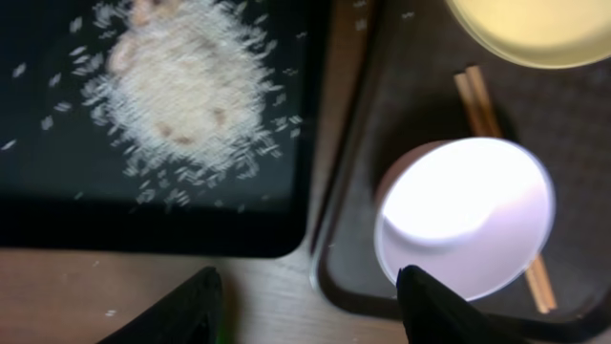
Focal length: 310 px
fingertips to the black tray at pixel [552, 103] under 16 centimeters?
nope

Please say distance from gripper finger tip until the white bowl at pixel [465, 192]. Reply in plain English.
The distance separating the white bowl from the fingertips is 19.6 centimeters.

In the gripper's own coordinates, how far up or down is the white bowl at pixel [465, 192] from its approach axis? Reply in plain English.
The up/down offset of the white bowl at pixel [465, 192] from the tool axis, in the gripper frame, is 5.0 centimeters down.

